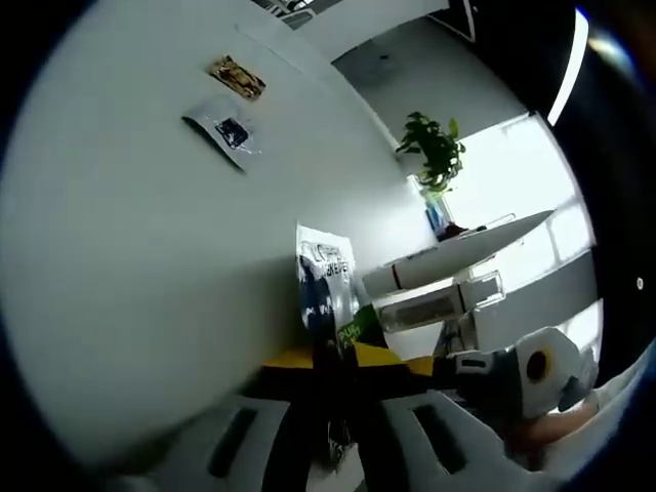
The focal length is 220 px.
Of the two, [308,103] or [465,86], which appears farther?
[465,86]

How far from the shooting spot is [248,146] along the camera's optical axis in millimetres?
140

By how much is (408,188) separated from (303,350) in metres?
0.835

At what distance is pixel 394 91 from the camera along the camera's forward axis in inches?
89.98

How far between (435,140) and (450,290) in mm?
862

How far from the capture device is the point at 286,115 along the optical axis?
0.206m

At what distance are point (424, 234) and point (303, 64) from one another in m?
0.639

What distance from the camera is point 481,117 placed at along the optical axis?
5.850ft

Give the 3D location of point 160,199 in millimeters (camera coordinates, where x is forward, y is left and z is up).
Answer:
(76, 80, 22)

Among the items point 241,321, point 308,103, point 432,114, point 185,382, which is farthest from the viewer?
point 432,114

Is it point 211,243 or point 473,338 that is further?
point 473,338

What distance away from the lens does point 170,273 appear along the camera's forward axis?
0.237 feet

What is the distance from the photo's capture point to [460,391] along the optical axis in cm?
13.7

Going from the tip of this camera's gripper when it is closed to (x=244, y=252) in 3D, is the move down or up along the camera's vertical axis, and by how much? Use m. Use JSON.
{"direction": "up", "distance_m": 0.047}

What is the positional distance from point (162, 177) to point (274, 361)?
10.4 centimetres

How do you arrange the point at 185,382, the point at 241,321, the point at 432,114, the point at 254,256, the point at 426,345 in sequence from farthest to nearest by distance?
the point at 432,114
the point at 426,345
the point at 254,256
the point at 241,321
the point at 185,382

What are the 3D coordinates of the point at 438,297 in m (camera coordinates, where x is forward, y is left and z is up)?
(0.171, -0.093, -0.046)

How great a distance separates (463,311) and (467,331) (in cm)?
219.6

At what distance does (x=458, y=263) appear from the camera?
0.156 m

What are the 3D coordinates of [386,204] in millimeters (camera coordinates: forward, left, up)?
(392, -102, 77)

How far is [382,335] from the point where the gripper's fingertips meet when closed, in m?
0.085

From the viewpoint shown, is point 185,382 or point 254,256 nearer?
point 185,382

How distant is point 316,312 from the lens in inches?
4.29

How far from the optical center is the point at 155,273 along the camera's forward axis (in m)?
0.066

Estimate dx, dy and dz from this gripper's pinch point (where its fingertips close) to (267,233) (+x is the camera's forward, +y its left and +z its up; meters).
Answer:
(0.004, 0.037, 0.058)

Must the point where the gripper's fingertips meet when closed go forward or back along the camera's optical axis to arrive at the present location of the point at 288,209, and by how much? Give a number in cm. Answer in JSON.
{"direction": "forward", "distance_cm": 2.9}

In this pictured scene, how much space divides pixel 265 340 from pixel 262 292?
0.026 meters
